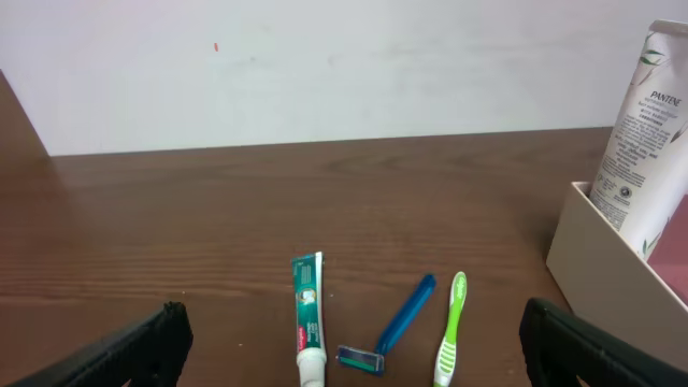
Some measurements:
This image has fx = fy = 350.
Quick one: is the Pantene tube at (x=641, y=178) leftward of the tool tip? No
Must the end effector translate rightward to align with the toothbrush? Yes
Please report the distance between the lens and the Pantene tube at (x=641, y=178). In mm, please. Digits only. 228
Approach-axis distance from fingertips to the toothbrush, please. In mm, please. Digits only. 99
